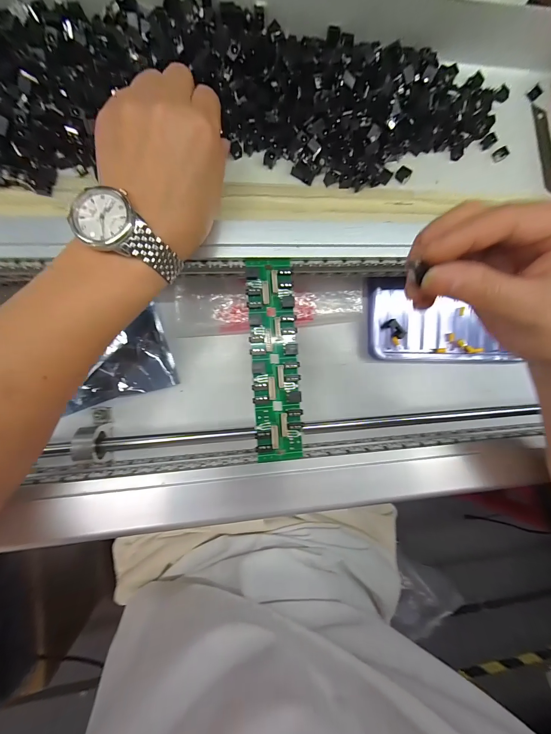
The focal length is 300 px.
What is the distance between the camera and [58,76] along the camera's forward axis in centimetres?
22.0

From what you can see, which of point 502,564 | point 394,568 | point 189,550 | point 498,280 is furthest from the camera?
point 502,564

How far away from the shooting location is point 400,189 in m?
0.29

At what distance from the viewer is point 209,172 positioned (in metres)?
0.20

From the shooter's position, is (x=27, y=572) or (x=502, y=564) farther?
(x=502, y=564)

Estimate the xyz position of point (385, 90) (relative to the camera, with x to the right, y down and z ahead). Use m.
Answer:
(0.092, -0.232, 0.249)

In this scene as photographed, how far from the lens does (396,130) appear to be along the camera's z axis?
10.53 inches

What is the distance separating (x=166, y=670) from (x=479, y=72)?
586 millimetres

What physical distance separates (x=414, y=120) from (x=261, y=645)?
1.536ft

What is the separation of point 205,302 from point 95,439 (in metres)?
0.19

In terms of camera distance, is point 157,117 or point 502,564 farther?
point 502,564

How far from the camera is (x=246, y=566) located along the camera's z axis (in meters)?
0.34

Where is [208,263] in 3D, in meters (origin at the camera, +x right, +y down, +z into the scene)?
(-0.061, -0.095, 0.271)

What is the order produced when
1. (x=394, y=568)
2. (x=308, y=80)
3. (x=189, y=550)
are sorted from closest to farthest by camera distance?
(x=308, y=80) → (x=189, y=550) → (x=394, y=568)

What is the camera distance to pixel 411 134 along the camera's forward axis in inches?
10.80

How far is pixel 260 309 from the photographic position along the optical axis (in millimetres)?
275

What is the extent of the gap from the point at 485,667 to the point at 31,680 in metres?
1.41

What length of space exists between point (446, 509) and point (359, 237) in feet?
3.31

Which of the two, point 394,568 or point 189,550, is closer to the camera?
point 189,550

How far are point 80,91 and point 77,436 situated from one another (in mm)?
294

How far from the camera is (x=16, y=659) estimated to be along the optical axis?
46.6cm

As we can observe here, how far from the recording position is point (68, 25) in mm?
222

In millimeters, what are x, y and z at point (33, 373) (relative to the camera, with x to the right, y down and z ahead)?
(-139, 4, 170)
